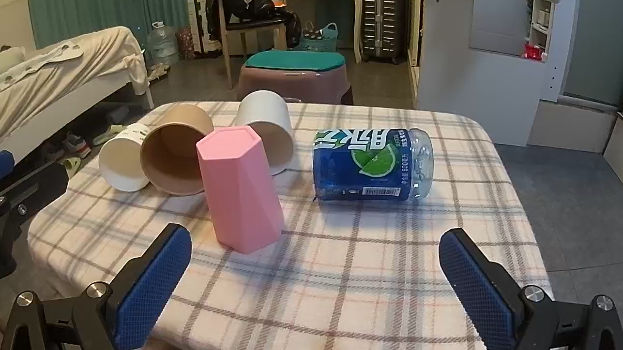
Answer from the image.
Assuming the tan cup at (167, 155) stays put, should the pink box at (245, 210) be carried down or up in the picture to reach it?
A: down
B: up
B: up

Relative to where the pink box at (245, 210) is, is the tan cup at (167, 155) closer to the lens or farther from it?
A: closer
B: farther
B: farther

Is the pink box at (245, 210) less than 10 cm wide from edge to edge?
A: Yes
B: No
A: Yes

